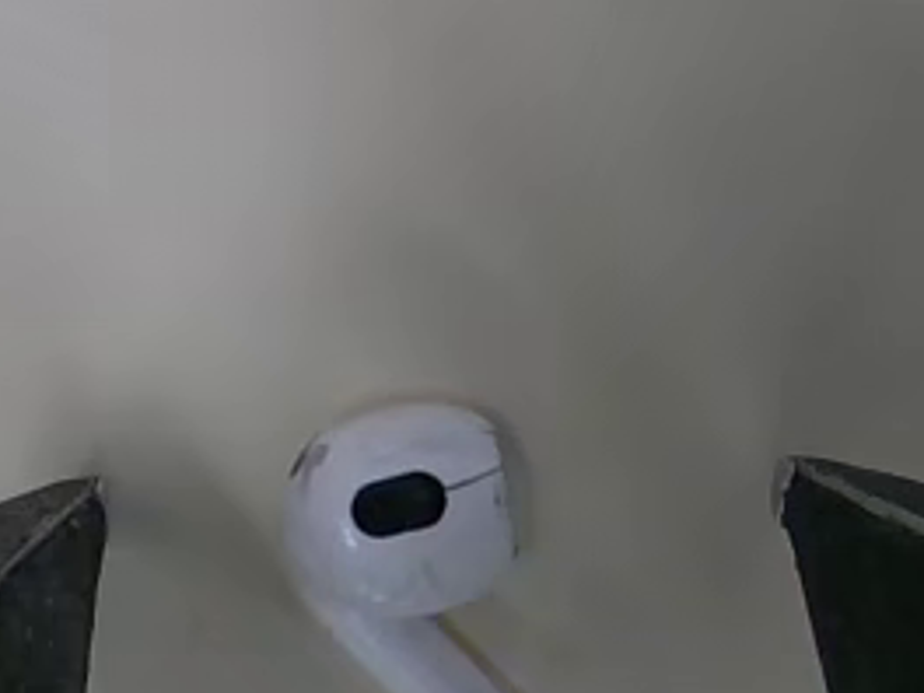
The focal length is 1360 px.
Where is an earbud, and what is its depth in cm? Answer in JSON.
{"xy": [397, 498], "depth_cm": 9.9}
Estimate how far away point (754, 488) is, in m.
0.104
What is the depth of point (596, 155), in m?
0.095
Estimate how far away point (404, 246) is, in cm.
9.7
